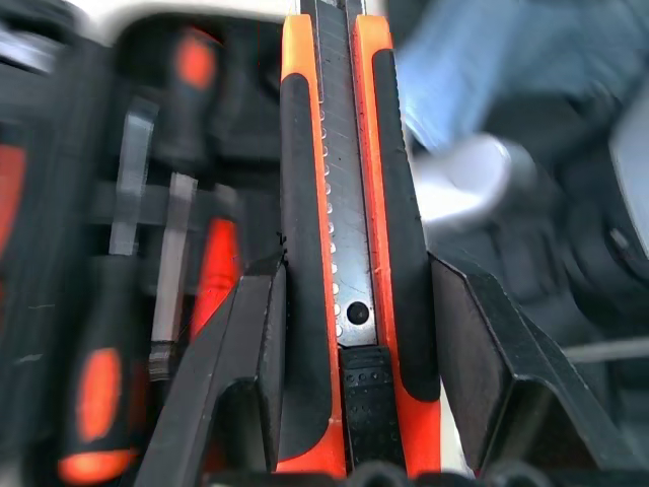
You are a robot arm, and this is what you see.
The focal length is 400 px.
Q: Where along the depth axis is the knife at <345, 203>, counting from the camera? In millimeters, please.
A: Approximately 106 millimeters
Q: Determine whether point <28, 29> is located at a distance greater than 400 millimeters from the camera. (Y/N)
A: N
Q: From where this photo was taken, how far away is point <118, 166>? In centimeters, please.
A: Approximately 18.6 centimeters
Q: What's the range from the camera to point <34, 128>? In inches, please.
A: Approximately 7.0 inches
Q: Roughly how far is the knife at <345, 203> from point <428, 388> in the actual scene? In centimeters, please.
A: Approximately 4.9 centimeters
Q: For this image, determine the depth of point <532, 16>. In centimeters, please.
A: Approximately 65.6 centimeters
